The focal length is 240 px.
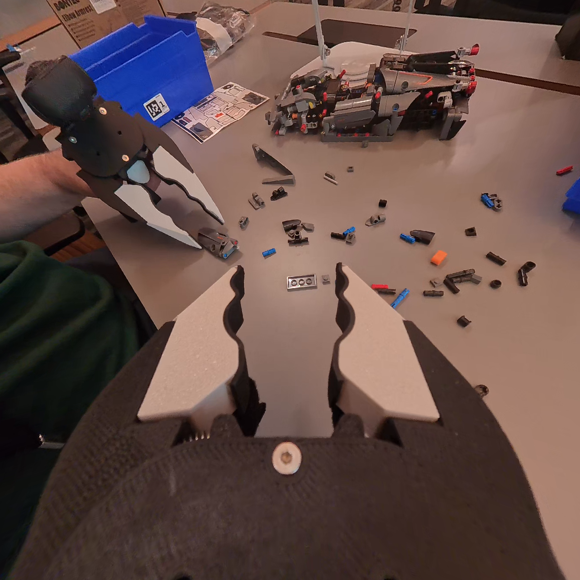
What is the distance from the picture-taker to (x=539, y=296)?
211 millimetres

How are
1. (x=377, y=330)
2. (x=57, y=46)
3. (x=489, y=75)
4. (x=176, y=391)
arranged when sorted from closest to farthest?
1. (x=176, y=391)
2. (x=377, y=330)
3. (x=489, y=75)
4. (x=57, y=46)

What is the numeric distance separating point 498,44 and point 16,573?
2.277 feet

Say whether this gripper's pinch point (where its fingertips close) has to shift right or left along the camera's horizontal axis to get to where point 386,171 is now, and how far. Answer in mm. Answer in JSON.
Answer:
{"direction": "right", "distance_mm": 125}

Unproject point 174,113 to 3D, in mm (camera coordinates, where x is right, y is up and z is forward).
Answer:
(-235, 359, 494)

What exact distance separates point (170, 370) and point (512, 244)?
0.310 metres

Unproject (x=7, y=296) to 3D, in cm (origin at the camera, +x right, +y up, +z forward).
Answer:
(-24.4, -0.6, 21.0)

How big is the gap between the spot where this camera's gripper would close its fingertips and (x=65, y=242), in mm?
570

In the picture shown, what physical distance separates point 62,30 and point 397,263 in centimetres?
185.8

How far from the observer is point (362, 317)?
93 mm

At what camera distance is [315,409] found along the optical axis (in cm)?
20.4

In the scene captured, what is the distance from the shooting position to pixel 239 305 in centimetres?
11.3

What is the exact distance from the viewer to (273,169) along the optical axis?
0.363 metres

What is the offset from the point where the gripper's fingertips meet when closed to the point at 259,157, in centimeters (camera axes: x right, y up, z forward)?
(-4.8, 18.9, 22.0)

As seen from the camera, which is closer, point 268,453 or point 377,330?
point 268,453

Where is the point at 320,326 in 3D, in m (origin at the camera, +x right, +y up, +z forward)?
(0.029, -0.035, 0.237)

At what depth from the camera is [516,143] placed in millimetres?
296

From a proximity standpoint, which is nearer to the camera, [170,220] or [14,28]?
[170,220]

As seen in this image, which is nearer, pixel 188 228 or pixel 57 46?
pixel 188 228

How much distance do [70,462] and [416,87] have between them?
1.418 feet

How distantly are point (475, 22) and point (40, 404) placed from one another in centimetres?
83.9

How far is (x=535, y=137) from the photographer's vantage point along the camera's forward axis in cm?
29.5

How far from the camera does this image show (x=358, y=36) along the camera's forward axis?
0.514 meters

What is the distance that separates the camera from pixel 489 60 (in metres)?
0.386

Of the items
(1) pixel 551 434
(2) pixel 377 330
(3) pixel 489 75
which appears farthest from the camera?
(3) pixel 489 75

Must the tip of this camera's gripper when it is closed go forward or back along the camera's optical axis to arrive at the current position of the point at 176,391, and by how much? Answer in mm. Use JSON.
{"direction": "back", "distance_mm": 86}

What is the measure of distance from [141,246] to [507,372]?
16.66 inches
